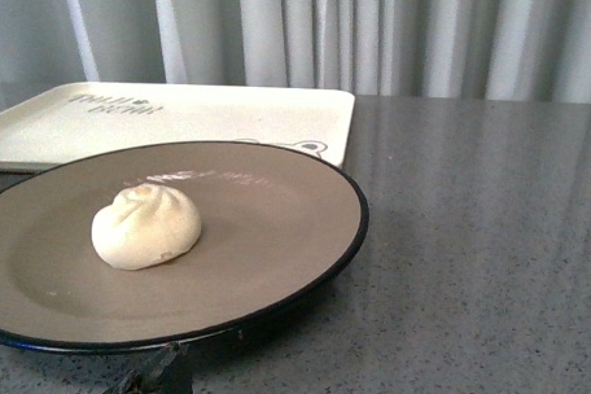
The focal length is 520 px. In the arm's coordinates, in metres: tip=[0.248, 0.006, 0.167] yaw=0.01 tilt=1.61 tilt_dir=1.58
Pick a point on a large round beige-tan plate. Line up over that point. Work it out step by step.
Large round beige-tan plate: at (23, 279)
Going straight down, the gripper lands: below the picture
Offset right in the picture ~ -0.171 m
Offset up in the picture ~ 0.139 m
Picture right, in the arm's axes = (cos(yaw), sin(yaw)) = (cos(0.01), sin(0.01)) = (1.000, 0.010)
Picture up, in the arm's axes = (-sin(yaw), cos(yaw)) = (-0.010, 1.000)
Move = offset right * picture right + offset up * picture up = -0.171 * (1.000, 0.010) + 0.139 * (-0.010, 1.000) = (-0.172, 0.137) m
New position = tip + move = (0.248, 0.006) + (-0.172, 0.137) = (0.076, 0.143) m
Length of the move = sqrt((-0.172)**2 + 0.137**2) = 0.220 m
Lined up before the move (within 0.02 m)? 0.220 >= 0.02, so no
